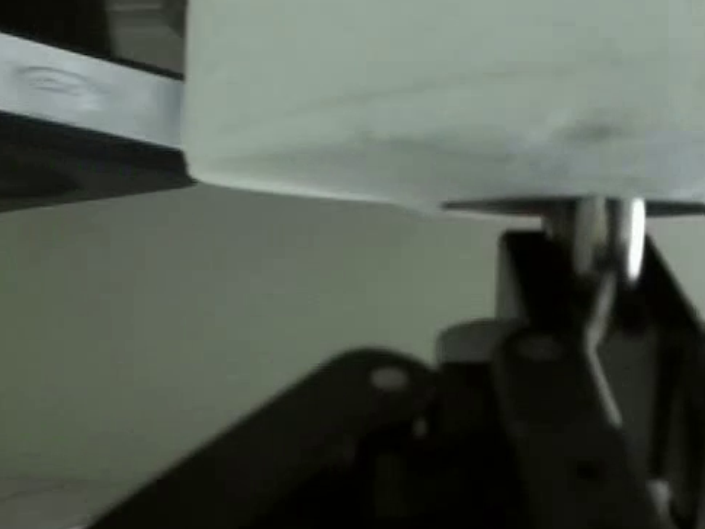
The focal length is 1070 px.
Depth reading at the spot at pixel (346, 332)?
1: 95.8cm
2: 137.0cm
1
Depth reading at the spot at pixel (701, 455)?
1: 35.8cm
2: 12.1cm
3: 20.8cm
2
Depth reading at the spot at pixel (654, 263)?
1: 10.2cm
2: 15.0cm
2
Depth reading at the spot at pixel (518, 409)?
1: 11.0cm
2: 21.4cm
1
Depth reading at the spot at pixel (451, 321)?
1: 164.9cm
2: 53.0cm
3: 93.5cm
3
